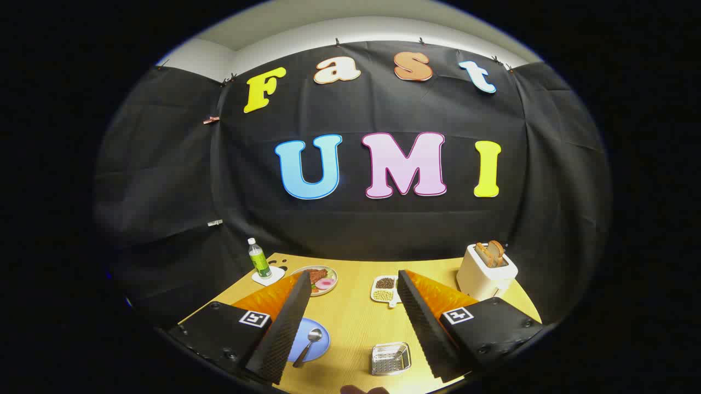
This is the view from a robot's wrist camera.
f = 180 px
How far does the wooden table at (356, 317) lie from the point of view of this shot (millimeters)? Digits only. 437
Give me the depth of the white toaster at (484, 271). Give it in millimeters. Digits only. 356
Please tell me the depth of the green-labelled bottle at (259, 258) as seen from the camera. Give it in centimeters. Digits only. 62.7
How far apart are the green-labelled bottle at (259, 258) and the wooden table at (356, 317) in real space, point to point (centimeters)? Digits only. 45.7
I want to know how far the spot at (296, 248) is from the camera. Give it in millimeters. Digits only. 901
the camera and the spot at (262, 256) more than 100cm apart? no
